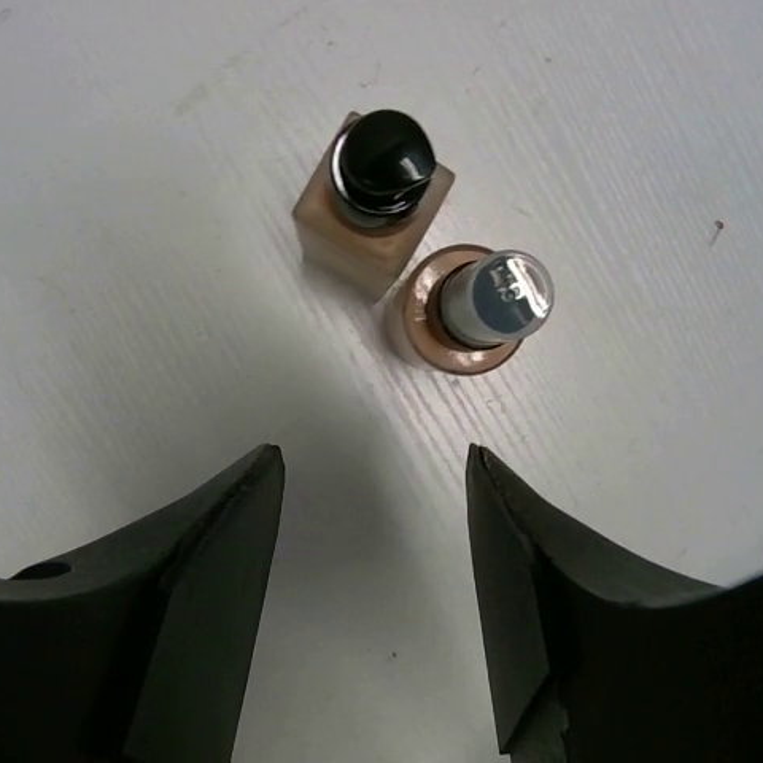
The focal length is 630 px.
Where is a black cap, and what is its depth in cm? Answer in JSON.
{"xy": [383, 154], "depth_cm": 12.2}
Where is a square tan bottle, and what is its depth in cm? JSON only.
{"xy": [375, 191], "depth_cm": 12.3}
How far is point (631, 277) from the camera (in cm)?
23.0
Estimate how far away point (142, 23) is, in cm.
20.6
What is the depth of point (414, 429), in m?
0.224
